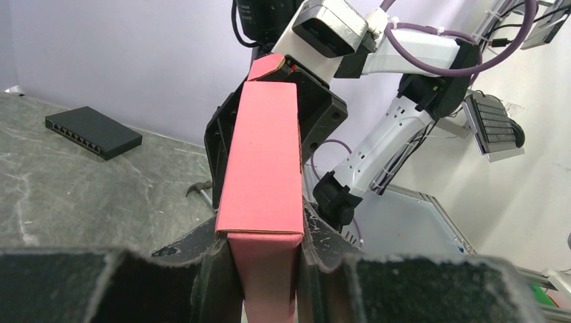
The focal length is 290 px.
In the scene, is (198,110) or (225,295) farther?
(198,110)

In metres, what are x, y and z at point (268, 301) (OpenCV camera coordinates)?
(-0.006, 0.052, 0.109)

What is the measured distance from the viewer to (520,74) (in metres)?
1.017

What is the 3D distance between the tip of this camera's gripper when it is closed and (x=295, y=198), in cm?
6.1

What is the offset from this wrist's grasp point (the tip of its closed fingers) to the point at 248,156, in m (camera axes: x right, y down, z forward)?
(-0.006, -0.020, -0.049)

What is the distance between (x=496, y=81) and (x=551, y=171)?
0.627 meters

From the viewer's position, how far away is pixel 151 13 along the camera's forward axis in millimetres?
642

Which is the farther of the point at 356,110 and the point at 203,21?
the point at 356,110

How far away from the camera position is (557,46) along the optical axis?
0.980 m

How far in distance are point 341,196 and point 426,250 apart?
38.2 cm

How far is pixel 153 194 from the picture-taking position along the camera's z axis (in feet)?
1.870

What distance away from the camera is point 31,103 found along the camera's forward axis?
2.150ft

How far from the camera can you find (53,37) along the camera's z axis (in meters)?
0.655

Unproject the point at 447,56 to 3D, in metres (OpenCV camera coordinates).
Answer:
(0.240, -0.157, 0.425)

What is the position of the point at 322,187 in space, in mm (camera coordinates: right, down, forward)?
(74, 47, 573)

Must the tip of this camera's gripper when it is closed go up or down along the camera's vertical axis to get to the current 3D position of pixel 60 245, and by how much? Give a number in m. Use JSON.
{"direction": "down", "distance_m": 0.102}

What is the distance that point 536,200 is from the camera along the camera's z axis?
1.403 metres

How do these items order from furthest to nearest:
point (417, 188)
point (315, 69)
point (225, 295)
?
point (417, 188), point (315, 69), point (225, 295)

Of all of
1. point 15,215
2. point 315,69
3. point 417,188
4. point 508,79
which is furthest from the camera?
point 417,188

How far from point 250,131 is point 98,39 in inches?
29.31

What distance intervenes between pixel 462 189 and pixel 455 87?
3.268 feet

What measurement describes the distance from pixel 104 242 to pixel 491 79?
1.232 m

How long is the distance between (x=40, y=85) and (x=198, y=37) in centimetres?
41.4

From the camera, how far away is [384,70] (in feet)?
1.275

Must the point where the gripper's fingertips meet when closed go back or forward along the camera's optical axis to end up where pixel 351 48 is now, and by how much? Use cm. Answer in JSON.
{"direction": "forward", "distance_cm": 5.7}

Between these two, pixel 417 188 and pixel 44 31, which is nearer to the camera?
pixel 44 31

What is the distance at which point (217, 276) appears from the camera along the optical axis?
72 mm
